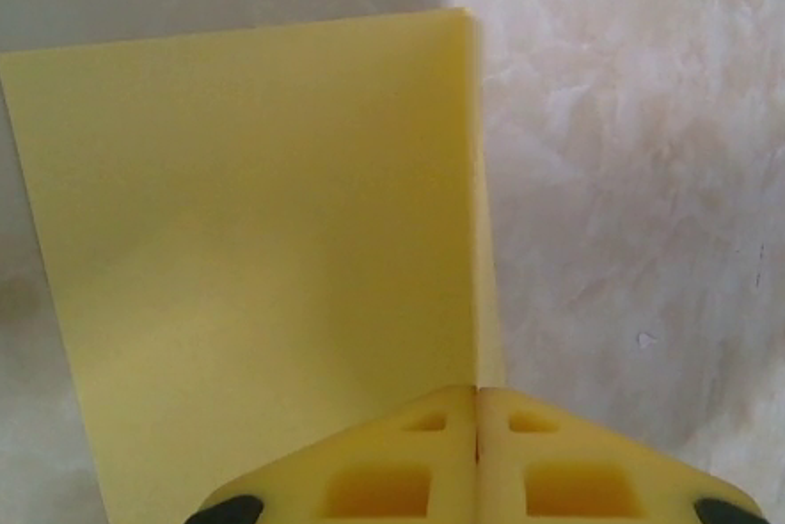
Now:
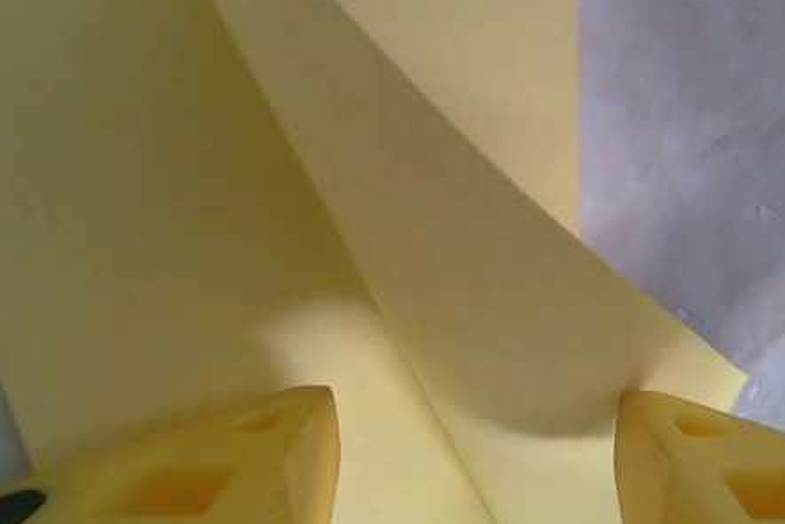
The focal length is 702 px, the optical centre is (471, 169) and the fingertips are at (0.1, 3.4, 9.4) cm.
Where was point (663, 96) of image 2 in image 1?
[528, 261]
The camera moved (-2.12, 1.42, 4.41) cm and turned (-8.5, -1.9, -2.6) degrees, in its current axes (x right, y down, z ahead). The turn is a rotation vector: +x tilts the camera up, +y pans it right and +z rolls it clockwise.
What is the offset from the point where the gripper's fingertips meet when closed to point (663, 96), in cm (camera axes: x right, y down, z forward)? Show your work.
Match in image 1: (528, 261)
Lens distortion: small
Corrected for the turn = (528, 261) rotated by (8.5, 1.9, 2.6) degrees = (549, 159)
Parallax in x = 549 - 663 = -114 px
Pixels from centre = 549 - 471 = 78 px
Depth = (focal length × move right - pixels from centre × move ahead) / parallax = (702 × (-2.12) - 78 × 4.41) / (-114) = (-1488.24 - 343.98) / (-114) = -1832.22 / (-114) = 16.1 cm
Right of the camera = (x - centre x) × depth / focal length = (663 - 471) × 16.1 / 702 = 4.4 cm
Down from the camera = (y - centre y) × depth / focal length = (96 - 169) × 16.1 / 702 = -1.7 cm
From the fingertips = (right, down, depth) - fingertips = (4.4, -1.7, 16.1) - (0.1, 3.4, 9.4) = (4.3, -5.1, 6.7) cm
Between the fingers? no
